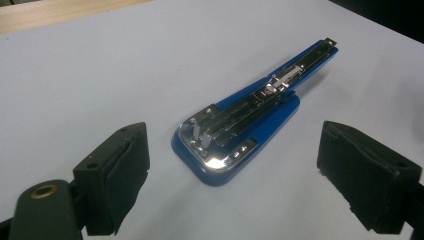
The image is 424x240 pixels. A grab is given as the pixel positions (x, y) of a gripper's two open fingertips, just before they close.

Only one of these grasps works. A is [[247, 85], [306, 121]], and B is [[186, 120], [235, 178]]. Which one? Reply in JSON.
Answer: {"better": "A", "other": "off_balance"}

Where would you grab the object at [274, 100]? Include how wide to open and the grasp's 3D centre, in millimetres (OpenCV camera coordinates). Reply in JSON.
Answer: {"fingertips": [[251, 85], [299, 125]], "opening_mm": 63, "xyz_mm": [62, -16, 217]}

